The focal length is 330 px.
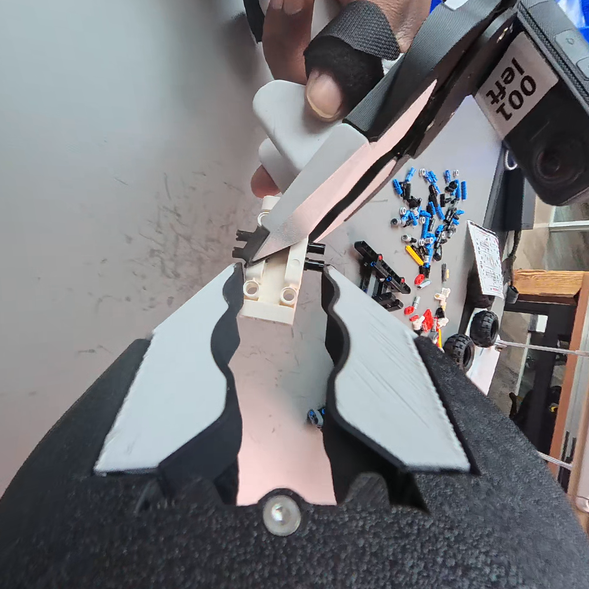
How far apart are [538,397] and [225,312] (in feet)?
6.200

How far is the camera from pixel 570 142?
0.159 metres

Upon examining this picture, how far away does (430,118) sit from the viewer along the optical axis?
0.162m

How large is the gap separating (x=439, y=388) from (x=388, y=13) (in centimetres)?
14.9

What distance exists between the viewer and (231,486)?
0.233m

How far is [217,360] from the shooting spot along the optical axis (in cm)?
8.9

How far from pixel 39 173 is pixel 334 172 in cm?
13.3

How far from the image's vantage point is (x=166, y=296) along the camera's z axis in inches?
7.60

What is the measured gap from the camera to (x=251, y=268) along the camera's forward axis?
0.144 meters

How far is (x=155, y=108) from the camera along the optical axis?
0.181 m

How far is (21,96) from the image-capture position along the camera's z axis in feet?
0.466

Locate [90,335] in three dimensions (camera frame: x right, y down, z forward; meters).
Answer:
(-0.106, 0.022, 0.167)

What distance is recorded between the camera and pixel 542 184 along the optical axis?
0.583 feet

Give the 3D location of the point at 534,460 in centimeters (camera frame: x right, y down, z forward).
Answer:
(4.5, 3.2, 6.4)

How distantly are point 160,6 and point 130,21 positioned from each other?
0.022m

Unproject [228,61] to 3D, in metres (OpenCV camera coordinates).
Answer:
(-0.043, -0.144, 0.208)

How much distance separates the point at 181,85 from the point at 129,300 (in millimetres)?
125
